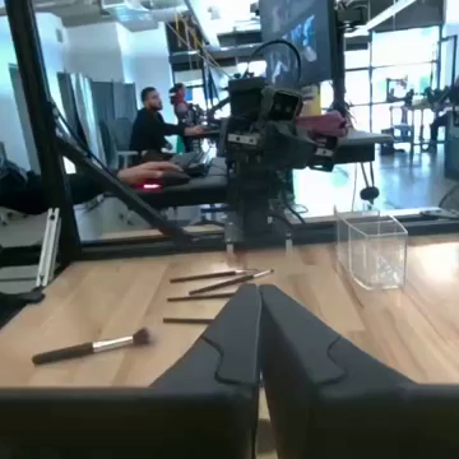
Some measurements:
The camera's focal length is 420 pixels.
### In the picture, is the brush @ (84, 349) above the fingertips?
No.

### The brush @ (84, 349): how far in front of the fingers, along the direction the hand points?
29.8 centimetres.

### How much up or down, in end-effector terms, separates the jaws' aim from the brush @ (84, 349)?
Down: 23.4 centimetres.

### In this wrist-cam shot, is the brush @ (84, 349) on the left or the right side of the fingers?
Left.

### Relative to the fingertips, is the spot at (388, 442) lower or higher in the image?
Lower.

